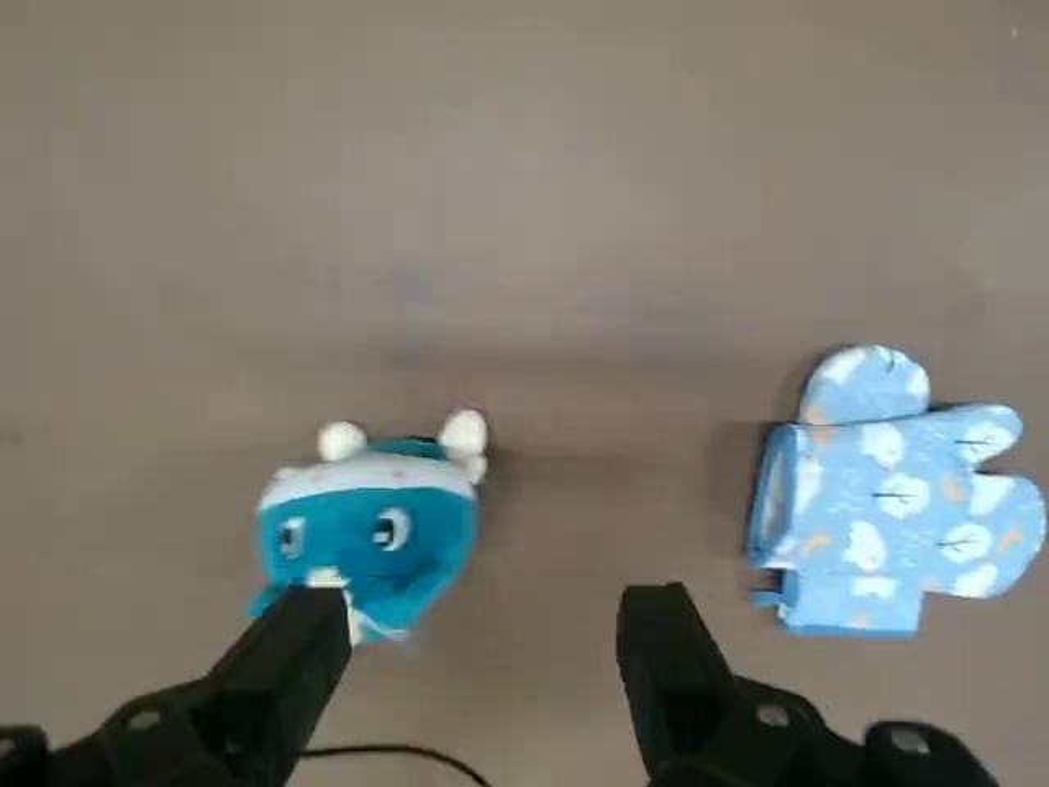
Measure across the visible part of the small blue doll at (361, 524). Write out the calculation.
Physical size ≈ 13.6 cm
Endpoints: (257, 519), (475, 530)
Apparent size = √((475 − 257)² + (530 − 519)²) = 218 px
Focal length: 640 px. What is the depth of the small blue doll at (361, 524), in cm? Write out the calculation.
Distance from the camera = focal length × physical size / apparent size = 640 × 13.6 / 218 = 39.9 cm
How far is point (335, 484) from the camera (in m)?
0.38
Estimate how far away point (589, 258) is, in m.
0.51
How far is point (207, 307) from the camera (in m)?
0.51
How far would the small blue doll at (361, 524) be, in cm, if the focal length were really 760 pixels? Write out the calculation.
Distance from the camera = focal length × physical size / apparent size = 760 × 13.6 / 218 = 47.4 cm
